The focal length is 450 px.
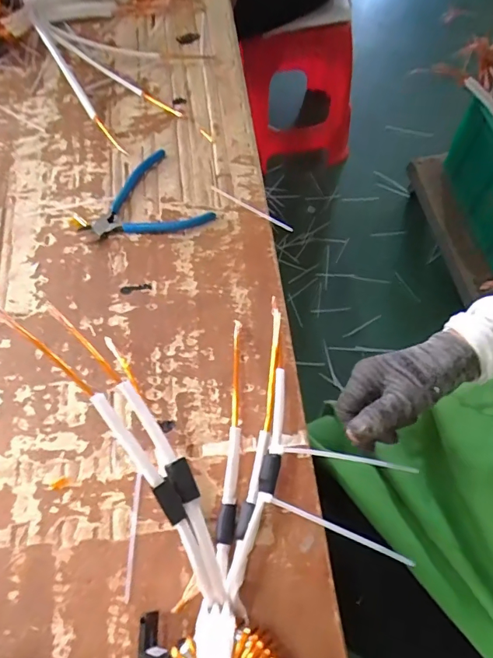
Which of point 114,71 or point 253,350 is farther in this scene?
point 114,71

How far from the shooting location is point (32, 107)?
605 millimetres

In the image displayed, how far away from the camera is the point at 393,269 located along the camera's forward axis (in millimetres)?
1307

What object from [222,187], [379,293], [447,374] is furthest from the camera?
[379,293]

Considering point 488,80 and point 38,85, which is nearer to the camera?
point 38,85

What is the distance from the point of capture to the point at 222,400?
0.425 m

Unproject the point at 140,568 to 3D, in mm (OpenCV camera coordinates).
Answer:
(-88, 198, 372)

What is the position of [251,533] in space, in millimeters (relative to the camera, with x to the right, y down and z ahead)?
(4, 156, 341)

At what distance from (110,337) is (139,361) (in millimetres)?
42

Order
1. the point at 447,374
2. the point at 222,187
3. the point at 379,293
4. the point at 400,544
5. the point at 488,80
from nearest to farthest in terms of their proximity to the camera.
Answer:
the point at 447,374
the point at 400,544
the point at 222,187
the point at 488,80
the point at 379,293

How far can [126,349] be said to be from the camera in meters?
0.453

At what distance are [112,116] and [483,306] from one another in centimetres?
50.6

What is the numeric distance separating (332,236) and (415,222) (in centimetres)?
24.9

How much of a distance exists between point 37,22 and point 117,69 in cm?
10.9

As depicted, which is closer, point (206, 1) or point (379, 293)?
point (206, 1)

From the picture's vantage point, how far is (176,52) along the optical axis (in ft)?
2.064

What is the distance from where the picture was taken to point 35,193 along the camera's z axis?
0.545m

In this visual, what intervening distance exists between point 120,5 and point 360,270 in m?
0.917

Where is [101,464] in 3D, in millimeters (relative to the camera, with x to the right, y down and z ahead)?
(-132, 123, 407)

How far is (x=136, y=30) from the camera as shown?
0.655 m

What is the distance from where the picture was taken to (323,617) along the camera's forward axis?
34.5 centimetres

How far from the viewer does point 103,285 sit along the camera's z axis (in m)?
0.489

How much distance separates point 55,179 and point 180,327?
0.265 m
